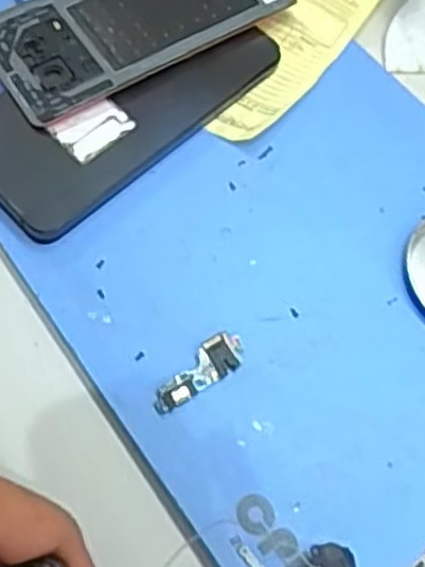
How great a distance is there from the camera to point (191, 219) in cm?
36.8

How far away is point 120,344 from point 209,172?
9.8 centimetres

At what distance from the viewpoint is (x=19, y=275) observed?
34.9 cm

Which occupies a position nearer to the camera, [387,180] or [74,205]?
[74,205]

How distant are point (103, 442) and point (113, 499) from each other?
22 mm

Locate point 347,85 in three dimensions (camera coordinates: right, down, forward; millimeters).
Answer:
(71, -105, 416)

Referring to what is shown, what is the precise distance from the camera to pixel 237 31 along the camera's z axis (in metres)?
0.40

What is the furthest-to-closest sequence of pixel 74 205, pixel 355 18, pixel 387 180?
1. pixel 355 18
2. pixel 387 180
3. pixel 74 205

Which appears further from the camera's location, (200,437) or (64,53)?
(64,53)

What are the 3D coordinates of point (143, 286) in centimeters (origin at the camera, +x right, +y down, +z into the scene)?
(-3.1, 0.1, 35.1)

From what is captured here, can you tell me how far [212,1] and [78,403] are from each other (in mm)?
219

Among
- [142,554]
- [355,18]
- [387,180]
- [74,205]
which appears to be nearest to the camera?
[142,554]

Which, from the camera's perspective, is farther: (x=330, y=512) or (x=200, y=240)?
(x=200, y=240)

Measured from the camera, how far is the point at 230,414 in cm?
33.1

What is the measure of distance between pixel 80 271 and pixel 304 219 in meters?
0.11

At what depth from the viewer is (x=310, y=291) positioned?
14.18 inches

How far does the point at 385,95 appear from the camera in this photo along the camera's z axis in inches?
16.52

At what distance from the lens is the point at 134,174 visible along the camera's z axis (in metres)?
0.37

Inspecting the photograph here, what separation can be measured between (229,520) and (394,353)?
101 mm

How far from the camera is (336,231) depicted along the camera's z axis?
0.38m

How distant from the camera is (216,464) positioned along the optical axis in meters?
0.32

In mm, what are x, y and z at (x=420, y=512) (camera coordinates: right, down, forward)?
(78, 86, 326)

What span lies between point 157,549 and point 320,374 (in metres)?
0.10
